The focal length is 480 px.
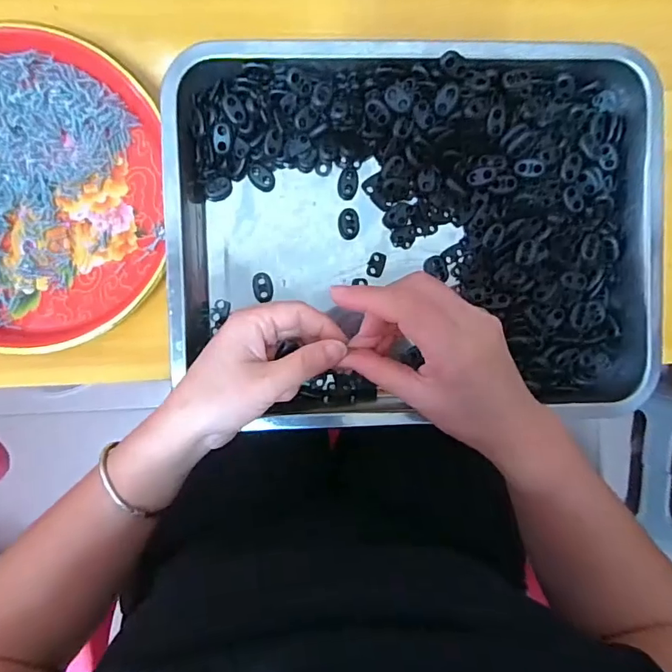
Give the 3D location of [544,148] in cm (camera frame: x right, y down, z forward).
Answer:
(15.1, -13.7, 37.6)

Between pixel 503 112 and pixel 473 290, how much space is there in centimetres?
12.8

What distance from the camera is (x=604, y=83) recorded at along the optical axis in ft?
1.28

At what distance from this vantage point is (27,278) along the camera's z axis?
0.35m

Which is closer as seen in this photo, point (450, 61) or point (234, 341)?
point (234, 341)

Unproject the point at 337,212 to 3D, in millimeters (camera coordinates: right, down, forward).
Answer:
(0, -95, 380)

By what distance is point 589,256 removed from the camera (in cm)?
39.2

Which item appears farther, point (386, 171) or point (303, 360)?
point (386, 171)

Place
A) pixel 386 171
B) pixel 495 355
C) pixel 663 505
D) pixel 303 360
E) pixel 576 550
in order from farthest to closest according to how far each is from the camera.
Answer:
pixel 663 505 → pixel 386 171 → pixel 576 550 → pixel 303 360 → pixel 495 355

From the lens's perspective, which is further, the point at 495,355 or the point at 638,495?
the point at 638,495

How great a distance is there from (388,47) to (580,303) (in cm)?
23.5

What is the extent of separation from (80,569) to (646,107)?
0.50 meters

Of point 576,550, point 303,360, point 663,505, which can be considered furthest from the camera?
point 663,505

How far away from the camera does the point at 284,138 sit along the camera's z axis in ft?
1.19

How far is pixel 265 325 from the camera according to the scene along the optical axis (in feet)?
0.97

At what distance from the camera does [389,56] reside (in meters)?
0.35

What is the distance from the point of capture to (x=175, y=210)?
32.8 cm

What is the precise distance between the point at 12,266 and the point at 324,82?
10.45 inches

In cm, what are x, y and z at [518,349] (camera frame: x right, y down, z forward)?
(13.6, 1.1, 38.0)

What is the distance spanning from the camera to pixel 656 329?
38.3 cm

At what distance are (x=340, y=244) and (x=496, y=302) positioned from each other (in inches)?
5.02

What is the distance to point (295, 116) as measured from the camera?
0.36 metres

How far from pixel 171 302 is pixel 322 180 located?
15.1 centimetres
